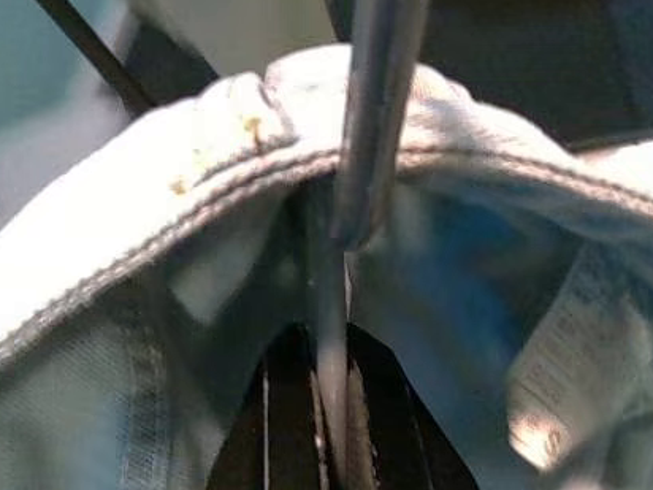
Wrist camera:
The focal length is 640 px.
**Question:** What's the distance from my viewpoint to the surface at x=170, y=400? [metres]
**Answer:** 0.106

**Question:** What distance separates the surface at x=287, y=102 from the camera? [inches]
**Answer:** 3.1

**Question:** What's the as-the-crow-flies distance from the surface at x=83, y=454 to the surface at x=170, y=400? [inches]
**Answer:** 0.6

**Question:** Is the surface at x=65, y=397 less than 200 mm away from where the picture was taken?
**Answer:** yes

